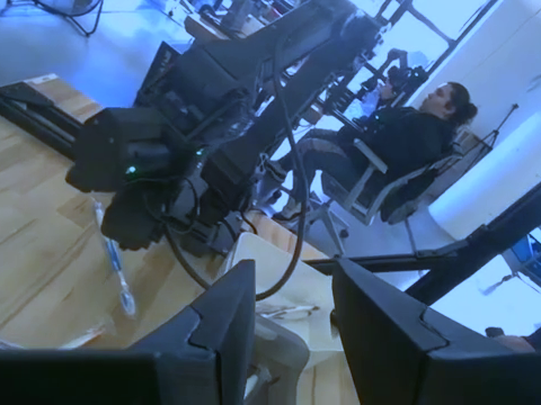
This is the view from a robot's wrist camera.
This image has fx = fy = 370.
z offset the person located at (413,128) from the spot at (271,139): 1.5 metres.
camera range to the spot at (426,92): 2.0 metres.
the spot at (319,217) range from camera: 2.6 metres.
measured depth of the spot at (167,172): 0.4 metres.
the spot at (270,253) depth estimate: 0.6 metres.
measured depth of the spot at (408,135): 2.0 metres.
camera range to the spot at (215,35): 1.7 metres.
